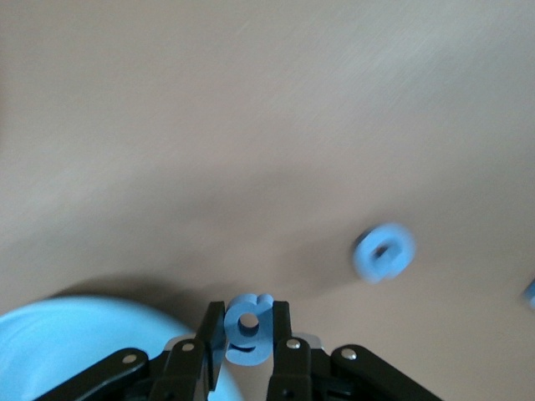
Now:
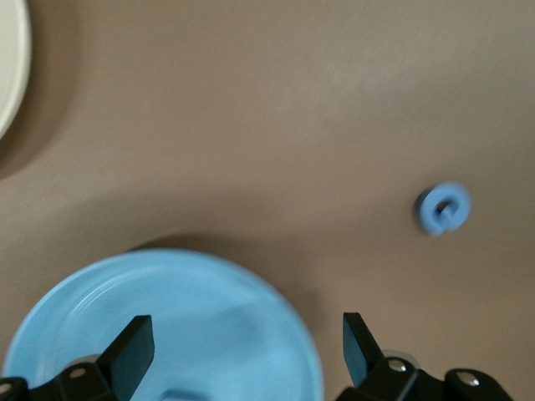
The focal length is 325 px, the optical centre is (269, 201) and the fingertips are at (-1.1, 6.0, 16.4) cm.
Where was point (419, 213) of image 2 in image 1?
[355, 257]
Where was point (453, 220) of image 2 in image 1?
[393, 265]
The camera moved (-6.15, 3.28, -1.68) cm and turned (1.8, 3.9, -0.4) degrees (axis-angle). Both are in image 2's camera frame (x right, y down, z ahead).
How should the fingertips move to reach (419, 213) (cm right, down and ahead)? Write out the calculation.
Match in image 1: (355, 257)
Lens distortion: small
Corrected for the turn = (355, 257) rotated by (-1.8, -3.9, 0.4) degrees = (332, 267)
Shift in x = 332 − 419 = -87 px
Pixels from centre = 332 − 269 = 63 px
Depth = (focal length × move right − pixels from centre × move ahead) / shift = (325 × (-6.15) − 63 × (-1.68)) / (-87) = (-1998.75 − (-105.84)) / (-87) = -1892.91 / (-87) = 21.8 cm
Right of the camera = (x − centre x) × depth / focal length = (419 − 269) × 21.8 / 325 = 10.1 cm
Down from the camera = (y − centre y) × depth / focal length = (213 − 201) × 21.8 / 325 = 0.8 cm
From the fingertips = (right, down, depth) − fingertips = (10.1, 0.8, 21.8) − (-1.1, 6.0, 16.4) = (11.2, -5.2, 5.4) cm
Would closing now pinch that exact spot? no
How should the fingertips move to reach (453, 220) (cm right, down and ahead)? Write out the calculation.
Match in image 1: (393, 265)
Lens distortion: small
Corrected for the turn = (393, 265) rotated by (-1.8, -3.9, 0.4) degrees = (369, 275)
Shift in x = 369 − 453 = -84 px
Pixels from centre = 369 − 269 = 100 px
Depth = (focal length × move right − pixels from centre × move ahead) / shift = (325 × (-6.15) − 100 × (-1.68)) / (-84) = (-1998.75 − (-168)) / (-84) = -1830.75 / (-84) = 21.8 cm
Right of the camera ≈ 12.5 cm
Down from the camera ≈ 1.2 cm
From the fingertips = (right, down, depth) − fingertips = (12.5, 1.2, 21.8) − (-1.1, 6.0, 16.4) = (13.6, -4.8, 5.4) cm
Would closing now pinch that exact spot? no
